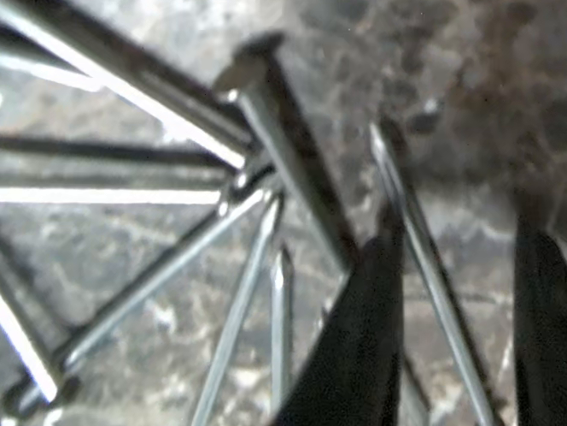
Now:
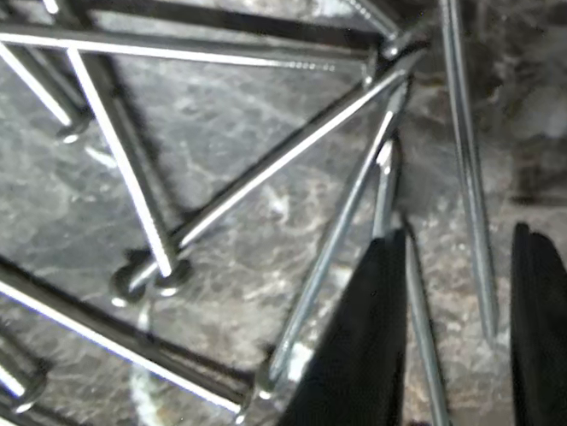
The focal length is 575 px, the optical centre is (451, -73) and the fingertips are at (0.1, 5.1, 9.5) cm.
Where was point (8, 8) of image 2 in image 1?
out of view
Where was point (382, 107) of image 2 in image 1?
[254, 220]
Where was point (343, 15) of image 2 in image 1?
[195, 140]
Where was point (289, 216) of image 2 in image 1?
[177, 326]
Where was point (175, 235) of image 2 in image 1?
[61, 353]
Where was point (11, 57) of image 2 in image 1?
out of view
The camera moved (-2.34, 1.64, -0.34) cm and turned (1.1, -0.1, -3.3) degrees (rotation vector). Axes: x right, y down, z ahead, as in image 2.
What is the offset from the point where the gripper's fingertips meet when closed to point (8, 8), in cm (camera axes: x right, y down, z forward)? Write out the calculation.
Match in image 1: out of view, so can't triangulate
Estimated depth ≈ 8.9 cm
Right of the camera = (x - centre x) * depth / focal length = (8 - 451) * 8.9 / 575 = -6.9 cm
Down from the camera = (y - centre y) * depth / focal length = (8 - (-73)) * 8.9 / 575 = 1.3 cm
Offset = (right, down, depth) - fingertips = (-6.9, 1.3, 8.9) - (0.1, 5.1, 9.5) = (-7.0, -3.8, -0.6) cm
Between the fingers? no
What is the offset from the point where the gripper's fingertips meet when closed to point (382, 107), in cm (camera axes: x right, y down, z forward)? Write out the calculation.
Match in image 1: (254, 220)
Lens distortion: small
With the camera's turn undone = (254, 220) rotated by (-1.1, 0.1, 3.3) degrees = (236, 222)
Disparity in x = 236 - 382 = -146 px
Pixels from centre = 236 - 451 = -215 px
Depth = (focal length * move right - pixels from centre * move ahead) / disparity = (575 * (-2.34) - (-215) * (-0.34)) / (-146) = (-1345.5 - 73.1) / (-146) = -1418.6 / (-146) = 9.7 cm
Right of the camera ≈ -1.2 cm
Down from the camera ≈ 2.8 cm
Offset = (right, down, depth) - fingertips = (-1.2, 2.8, 9.7) - (0.1, 5.1, 9.5) = (-1.3, -2.3, 0.2) cm
Between the fingers? no
